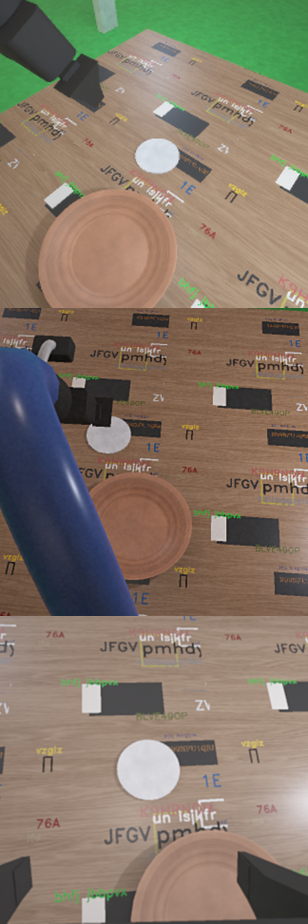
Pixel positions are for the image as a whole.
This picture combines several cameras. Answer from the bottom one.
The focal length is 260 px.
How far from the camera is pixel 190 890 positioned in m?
0.335

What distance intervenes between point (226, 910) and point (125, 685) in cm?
35.7

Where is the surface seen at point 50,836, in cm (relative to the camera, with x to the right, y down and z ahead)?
(-13.6, 8.7, 34.0)

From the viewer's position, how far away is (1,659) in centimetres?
40.6

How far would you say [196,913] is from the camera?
328 mm

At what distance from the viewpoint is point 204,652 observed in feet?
1.476

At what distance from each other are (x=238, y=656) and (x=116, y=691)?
0.225 m

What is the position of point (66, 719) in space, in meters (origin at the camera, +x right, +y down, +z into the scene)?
(-0.133, -0.076, 0.388)

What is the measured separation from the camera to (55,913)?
31.5 cm

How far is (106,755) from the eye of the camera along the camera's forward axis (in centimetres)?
37.9

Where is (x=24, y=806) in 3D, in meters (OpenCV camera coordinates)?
(-0.175, 0.049, 0.347)

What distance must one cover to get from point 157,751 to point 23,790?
7.67 inches

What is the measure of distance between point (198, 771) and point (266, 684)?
8.02 inches

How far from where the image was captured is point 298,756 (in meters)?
0.411

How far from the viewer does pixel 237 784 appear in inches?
15.22

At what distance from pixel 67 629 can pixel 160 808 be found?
339 millimetres

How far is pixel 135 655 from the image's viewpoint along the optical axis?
0.434m
